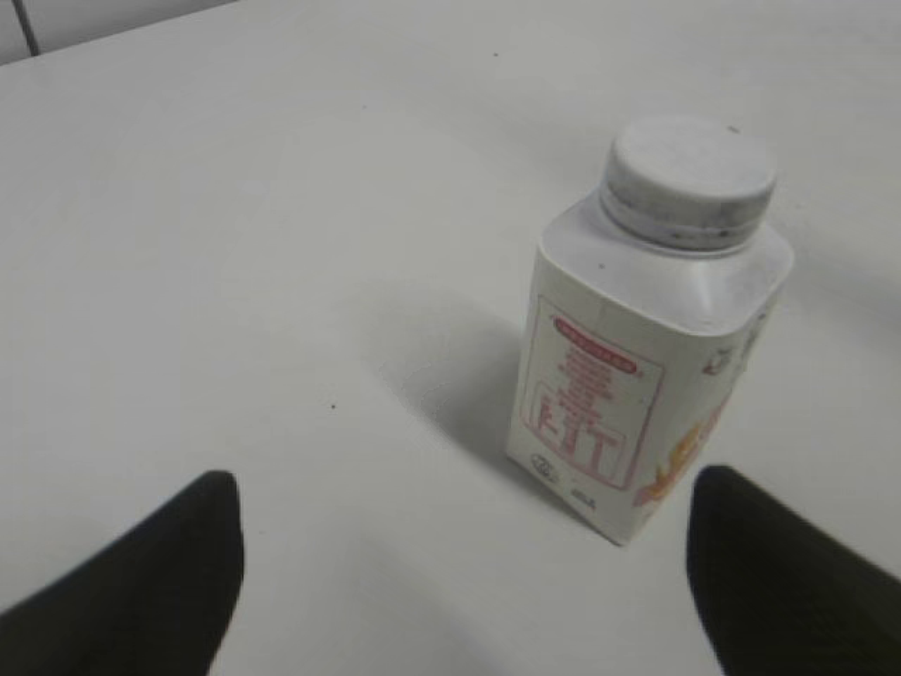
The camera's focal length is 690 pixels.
Operator: Does the bottle measure less than 34 millimeters from side to side? Reply YES or NO.
Robot: NO
